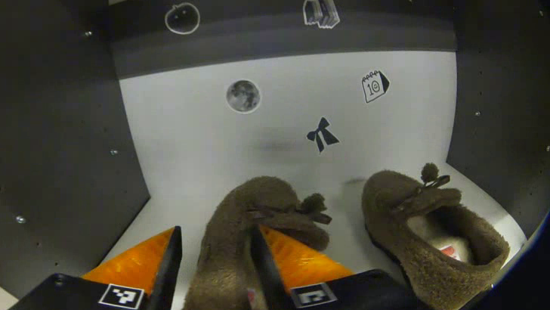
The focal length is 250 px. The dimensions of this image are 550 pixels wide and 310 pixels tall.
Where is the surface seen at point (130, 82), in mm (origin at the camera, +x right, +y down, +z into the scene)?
(-172, -98, 240)

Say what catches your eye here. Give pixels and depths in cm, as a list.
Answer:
- brown fuzzy shoe (231,296): 10.6 cm

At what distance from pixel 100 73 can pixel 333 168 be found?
1.061ft

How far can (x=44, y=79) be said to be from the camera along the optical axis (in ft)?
0.397

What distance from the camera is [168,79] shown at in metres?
0.245

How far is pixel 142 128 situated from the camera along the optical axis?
0.273 meters

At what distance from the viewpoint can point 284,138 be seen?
0.973 feet

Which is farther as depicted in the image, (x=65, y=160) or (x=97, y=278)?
(x=65, y=160)

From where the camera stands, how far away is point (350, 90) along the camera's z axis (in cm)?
27.4

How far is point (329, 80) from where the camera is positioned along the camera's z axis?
266 millimetres

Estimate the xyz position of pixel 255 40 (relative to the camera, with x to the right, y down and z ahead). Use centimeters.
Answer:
(-1.6, -14.0, 23.5)

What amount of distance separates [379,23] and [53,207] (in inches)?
16.13

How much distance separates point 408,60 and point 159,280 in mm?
351

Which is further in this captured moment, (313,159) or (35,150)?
(313,159)

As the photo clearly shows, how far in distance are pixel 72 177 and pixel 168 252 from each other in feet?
0.489

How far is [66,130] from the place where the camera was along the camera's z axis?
0.158 meters

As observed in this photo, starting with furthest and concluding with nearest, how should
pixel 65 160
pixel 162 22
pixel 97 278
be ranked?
1. pixel 162 22
2. pixel 65 160
3. pixel 97 278

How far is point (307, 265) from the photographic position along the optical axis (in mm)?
101
